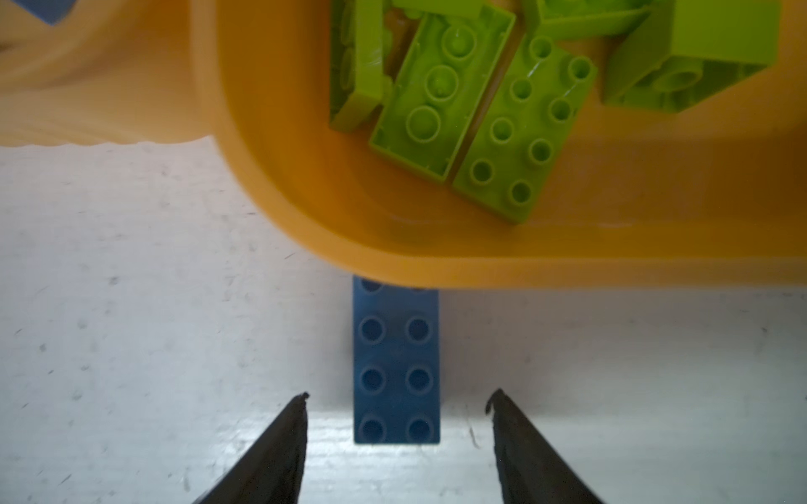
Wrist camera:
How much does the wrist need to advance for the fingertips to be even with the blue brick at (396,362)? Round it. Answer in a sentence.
Along the tool axis, the blue brick at (396,362) sits beyond the tool tip by 1cm.
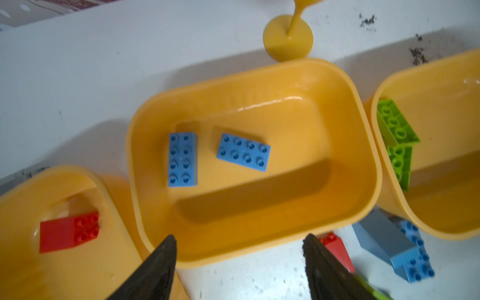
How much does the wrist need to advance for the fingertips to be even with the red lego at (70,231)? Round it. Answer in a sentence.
Along the tool axis, the red lego at (70,231) sits beyond the tool tip by 7cm.
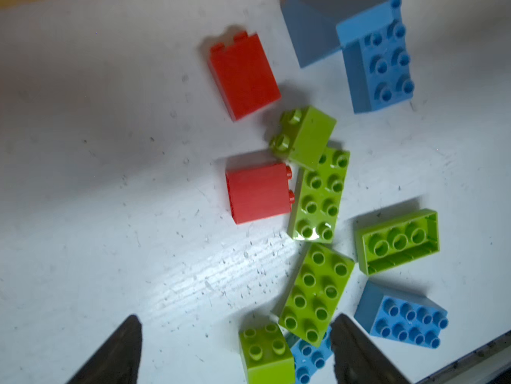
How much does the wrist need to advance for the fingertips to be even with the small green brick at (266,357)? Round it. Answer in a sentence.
Along the tool axis, the small green brick at (266,357) sits beyond the tool tip by 4cm.
